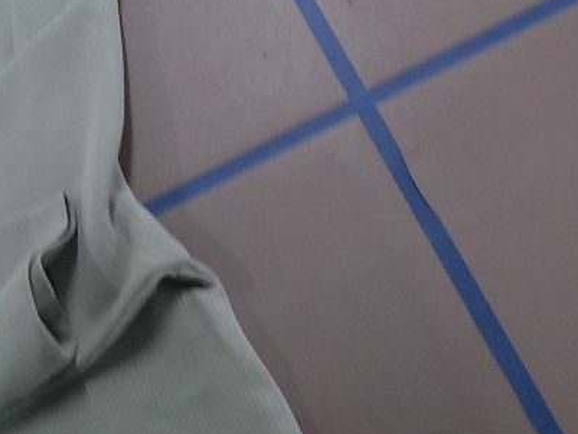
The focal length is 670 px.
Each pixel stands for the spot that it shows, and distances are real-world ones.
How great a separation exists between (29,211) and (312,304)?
159mm

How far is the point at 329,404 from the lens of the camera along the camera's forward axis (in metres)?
0.30

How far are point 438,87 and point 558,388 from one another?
15.7cm

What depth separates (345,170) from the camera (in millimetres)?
342

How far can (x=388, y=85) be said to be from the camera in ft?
1.16

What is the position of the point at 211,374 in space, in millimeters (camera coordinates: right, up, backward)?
(-37, -75, -314)

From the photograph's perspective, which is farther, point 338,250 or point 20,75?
point 20,75

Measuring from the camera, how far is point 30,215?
346 mm

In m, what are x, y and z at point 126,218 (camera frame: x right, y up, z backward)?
(-0.082, -0.001, -0.333)

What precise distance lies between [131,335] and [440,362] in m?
0.15

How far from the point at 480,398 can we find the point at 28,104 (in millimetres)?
285

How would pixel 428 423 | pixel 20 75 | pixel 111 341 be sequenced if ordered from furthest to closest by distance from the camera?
pixel 20 75, pixel 111 341, pixel 428 423

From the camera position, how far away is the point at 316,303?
321mm

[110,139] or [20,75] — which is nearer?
[110,139]

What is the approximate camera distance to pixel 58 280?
0.34 meters

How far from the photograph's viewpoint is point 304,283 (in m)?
0.33

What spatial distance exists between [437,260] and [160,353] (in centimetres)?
14.1

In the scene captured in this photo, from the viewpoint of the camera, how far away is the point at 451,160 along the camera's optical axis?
0.34 metres

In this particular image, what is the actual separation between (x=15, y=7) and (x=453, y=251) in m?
0.29

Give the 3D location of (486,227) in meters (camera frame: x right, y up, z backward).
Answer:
(0.093, -0.005, -0.323)

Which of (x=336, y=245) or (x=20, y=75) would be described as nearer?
(x=336, y=245)

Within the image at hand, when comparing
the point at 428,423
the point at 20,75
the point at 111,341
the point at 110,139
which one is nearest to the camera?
the point at 428,423

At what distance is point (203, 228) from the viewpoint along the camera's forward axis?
34.2 centimetres
